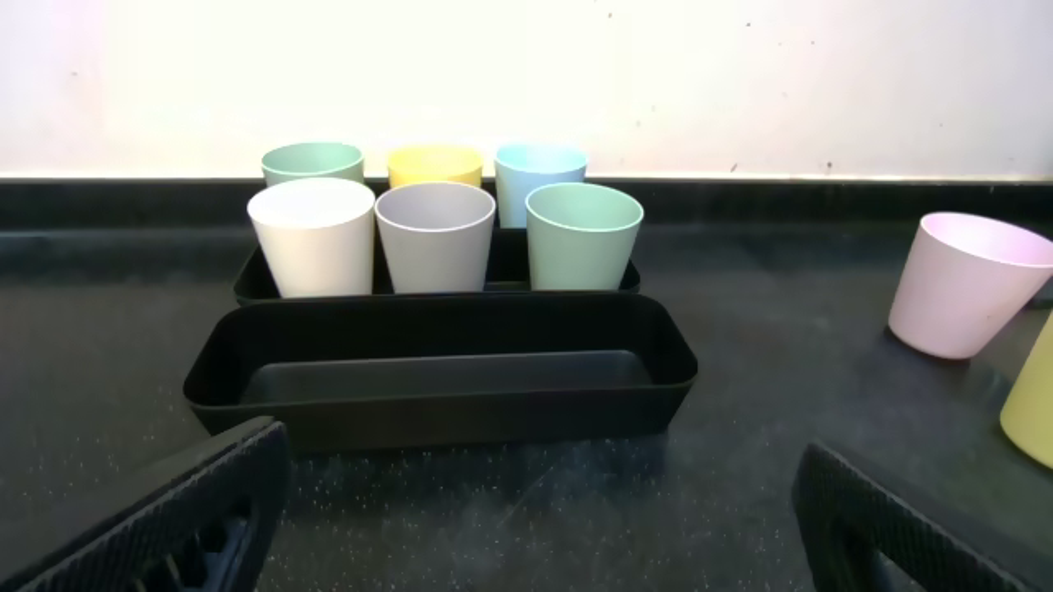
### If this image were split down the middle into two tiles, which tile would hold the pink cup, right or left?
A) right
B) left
A)

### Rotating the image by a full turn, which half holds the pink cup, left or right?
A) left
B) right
B)

